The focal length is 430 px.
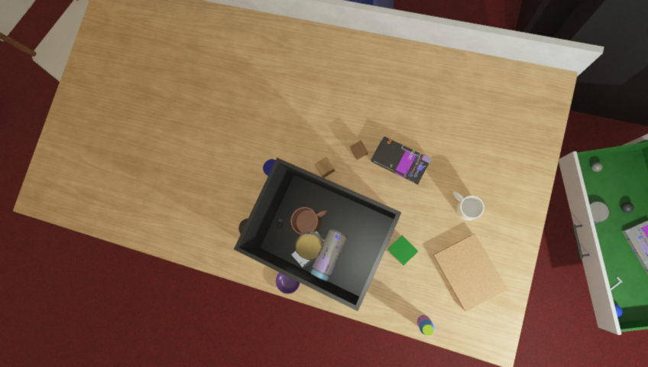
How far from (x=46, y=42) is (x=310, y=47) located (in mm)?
1628

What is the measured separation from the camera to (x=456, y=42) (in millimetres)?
1428

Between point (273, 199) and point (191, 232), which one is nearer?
point (273, 199)

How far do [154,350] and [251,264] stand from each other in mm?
1355

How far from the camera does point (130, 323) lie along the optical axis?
244.7cm

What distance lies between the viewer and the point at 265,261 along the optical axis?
1.228m

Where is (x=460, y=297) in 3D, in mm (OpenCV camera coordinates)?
(423, 352, 1318)

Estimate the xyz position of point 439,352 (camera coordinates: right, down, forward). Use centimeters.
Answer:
(59.1, 86.6, 218.5)

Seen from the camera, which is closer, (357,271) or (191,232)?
(357,271)

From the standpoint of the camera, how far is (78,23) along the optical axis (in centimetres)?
226.4

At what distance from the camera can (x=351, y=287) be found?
1.394 meters

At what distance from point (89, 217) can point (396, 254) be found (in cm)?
112.6

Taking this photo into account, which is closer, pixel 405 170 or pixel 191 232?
pixel 405 170

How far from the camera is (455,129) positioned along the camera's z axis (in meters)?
1.426

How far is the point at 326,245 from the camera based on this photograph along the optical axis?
125.1 centimetres

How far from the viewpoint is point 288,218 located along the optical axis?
4.789ft

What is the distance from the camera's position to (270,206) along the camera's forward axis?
1368 millimetres

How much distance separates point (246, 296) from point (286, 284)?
3.411ft

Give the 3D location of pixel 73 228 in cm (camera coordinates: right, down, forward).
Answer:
(-92.7, 16.8, 157.4)

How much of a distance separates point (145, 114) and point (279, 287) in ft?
2.707

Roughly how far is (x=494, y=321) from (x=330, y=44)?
1080 mm
